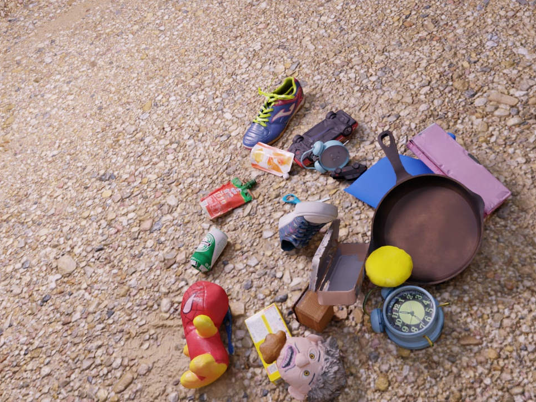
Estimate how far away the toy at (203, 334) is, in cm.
105.7
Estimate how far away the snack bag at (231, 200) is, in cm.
130.4
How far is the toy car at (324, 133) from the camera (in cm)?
131.5
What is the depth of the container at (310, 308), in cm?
102.1
